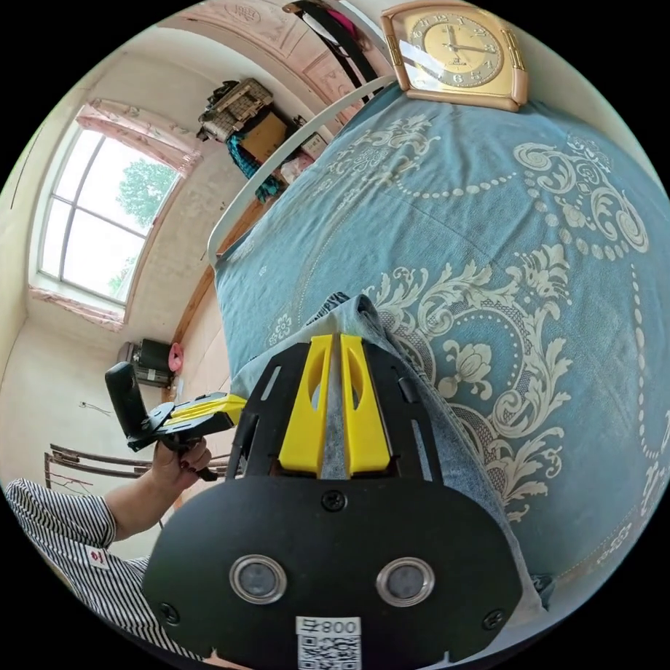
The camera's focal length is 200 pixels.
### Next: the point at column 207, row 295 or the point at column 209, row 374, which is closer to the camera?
The point at column 209, row 374.

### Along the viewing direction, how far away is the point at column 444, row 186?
About 0.250 metres.

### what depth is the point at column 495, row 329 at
About 0.176 metres.

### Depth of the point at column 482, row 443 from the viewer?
About 0.153 metres.

